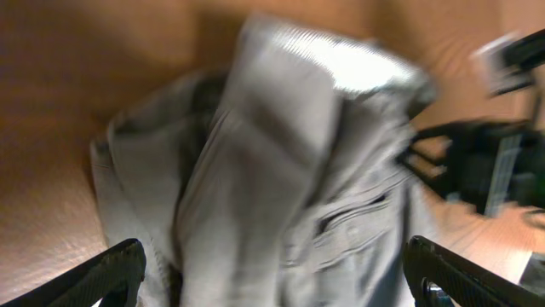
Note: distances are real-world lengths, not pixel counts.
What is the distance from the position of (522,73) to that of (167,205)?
0.917 ft

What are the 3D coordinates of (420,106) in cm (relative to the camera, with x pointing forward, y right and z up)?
(37.5, 19.8, 6.5)

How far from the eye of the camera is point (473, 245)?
1.511 feet

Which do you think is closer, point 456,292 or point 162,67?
point 456,292

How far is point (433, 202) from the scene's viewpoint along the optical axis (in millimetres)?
379

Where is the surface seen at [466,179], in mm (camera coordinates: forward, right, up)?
(212, 148, -20)

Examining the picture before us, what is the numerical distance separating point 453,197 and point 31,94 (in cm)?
28.4

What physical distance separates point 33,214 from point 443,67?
0.521 m

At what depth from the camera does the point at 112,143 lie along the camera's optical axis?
0.491ft

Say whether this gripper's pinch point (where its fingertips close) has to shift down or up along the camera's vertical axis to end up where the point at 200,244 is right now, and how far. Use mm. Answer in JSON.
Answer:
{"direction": "down", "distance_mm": 22}

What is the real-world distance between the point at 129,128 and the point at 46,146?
38mm

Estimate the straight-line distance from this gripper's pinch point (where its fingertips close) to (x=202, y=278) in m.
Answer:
0.098

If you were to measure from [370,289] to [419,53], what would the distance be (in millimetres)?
320

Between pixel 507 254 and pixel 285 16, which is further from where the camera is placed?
pixel 507 254

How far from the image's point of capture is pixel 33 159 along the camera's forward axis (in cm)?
12.9

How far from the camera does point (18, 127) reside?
12.7 cm

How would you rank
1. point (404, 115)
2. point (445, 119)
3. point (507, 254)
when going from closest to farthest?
point (404, 115)
point (445, 119)
point (507, 254)

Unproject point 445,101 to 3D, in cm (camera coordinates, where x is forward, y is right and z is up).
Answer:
(43.5, 27.1, 8.4)

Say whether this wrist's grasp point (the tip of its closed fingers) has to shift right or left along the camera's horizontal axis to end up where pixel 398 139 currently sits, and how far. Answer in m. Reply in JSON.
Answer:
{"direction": "right", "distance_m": 0.122}

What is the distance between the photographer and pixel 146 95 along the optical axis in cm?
16.2

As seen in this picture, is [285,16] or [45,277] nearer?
[45,277]

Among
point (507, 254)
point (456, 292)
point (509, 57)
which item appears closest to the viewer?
point (456, 292)

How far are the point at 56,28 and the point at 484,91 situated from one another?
692mm

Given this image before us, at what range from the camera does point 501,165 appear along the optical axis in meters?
0.197

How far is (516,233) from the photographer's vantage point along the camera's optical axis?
62.5 centimetres

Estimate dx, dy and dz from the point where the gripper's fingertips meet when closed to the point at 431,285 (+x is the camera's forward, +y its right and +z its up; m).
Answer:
(-0.014, 0.048, -0.005)

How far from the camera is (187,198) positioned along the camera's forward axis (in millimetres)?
172
